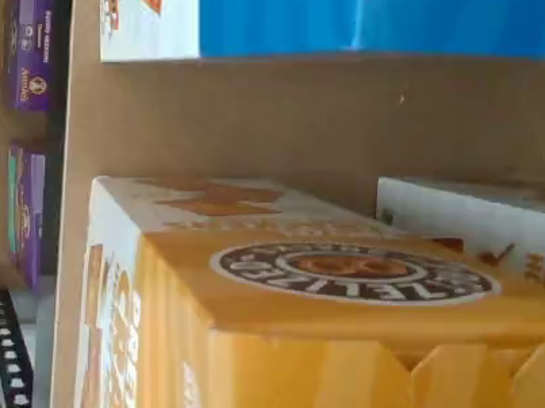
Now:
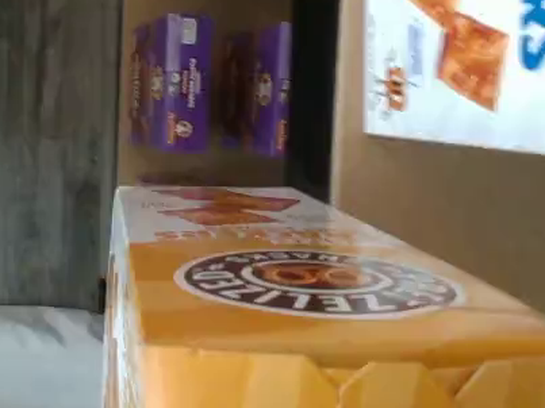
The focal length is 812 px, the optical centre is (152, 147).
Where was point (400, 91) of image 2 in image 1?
[115, 7]
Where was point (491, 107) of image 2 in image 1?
[158, 11]
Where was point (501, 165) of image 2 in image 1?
[257, 101]
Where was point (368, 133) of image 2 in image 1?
[103, 60]
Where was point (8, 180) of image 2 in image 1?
out of view
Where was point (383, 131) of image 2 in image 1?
[109, 56]
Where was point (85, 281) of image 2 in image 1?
out of view
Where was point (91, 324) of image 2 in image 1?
out of view
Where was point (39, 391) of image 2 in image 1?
out of view
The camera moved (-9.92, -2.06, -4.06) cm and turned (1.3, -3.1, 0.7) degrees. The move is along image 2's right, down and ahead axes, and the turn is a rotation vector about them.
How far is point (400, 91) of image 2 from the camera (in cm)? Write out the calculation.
Same point in image 1: (115, 7)
Lens distortion: small
Without the rotation = (115, 7) rotated by (-1.3, 3.1, -0.7) degrees = (157, 26)
Shift in x = 157 - 400 = -243 px
Pixels from centre = 157 - 152 = 5 px
Depth = (focal length · move right - pixels from centre · move ahead) / shift = (812 · (-9.92) - 5 · (-4.06)) / (-243) = (-8055.04 - (-20.3)) / (-243) = -8034.74 / (-243) = 33.1 cm
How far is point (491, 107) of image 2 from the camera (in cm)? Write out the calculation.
Same point in image 1: (158, 11)
Lens distortion: small
Without the rotation = (158, 11) rotated by (-1.3, 3.1, -0.7) degrees = (200, 29)
Shift in x = 200 - 491 = -291 px
Pixels from centre = 200 - 152 = 48 px
Depth = (focal length · move right - pixels from centre · move ahead) / shift = (812 · (-9.92) - 48 · (-4.06)) / (-291) = (-8055.04 - (-194.88)) / (-291) = -7860.16 / (-291) = 27.0 cm
